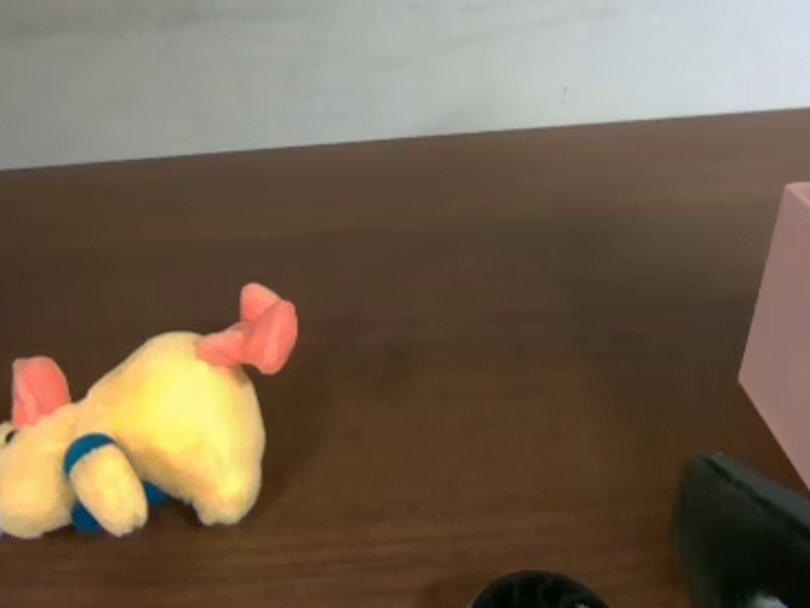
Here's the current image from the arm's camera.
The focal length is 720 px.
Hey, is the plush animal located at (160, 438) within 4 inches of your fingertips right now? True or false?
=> False.
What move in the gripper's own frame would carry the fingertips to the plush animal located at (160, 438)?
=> 2.7 inches to the left, 4.8 inches down, 5.8 inches forward.
